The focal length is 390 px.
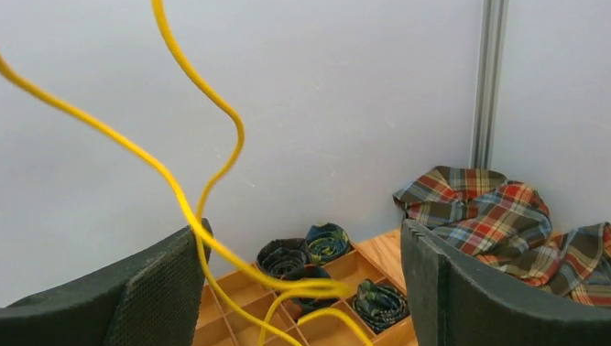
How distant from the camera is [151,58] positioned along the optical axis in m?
0.557

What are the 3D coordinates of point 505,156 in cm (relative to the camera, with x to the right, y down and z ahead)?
(41.6, -3.3, 80.0)

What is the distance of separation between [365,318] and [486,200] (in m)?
0.344

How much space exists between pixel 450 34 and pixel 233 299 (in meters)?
0.616

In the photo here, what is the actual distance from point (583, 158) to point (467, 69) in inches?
10.37

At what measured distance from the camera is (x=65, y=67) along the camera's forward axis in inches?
20.61

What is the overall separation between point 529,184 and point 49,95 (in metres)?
0.823

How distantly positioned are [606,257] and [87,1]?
85.2 cm

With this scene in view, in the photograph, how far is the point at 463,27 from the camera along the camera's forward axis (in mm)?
714

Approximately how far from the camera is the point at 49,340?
0.202 ft

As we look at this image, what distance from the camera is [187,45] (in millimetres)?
566

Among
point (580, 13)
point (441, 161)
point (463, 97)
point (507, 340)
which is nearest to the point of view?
point (507, 340)

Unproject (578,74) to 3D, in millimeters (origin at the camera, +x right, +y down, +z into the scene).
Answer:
(433, -156, 603)

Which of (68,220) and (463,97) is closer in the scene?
(68,220)

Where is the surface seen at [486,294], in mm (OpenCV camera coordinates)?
(36, 24, 76)

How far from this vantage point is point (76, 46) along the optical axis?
0.518m

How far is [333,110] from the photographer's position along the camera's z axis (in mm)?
693

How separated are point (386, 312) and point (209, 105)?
0.405 m

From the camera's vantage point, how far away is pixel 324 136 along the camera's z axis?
709 mm

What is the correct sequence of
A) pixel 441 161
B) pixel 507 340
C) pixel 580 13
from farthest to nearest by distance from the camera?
pixel 441 161 → pixel 580 13 → pixel 507 340

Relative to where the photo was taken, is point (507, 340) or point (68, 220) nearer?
point (507, 340)

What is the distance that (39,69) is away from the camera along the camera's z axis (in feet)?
1.683

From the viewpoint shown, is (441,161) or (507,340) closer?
(507,340)
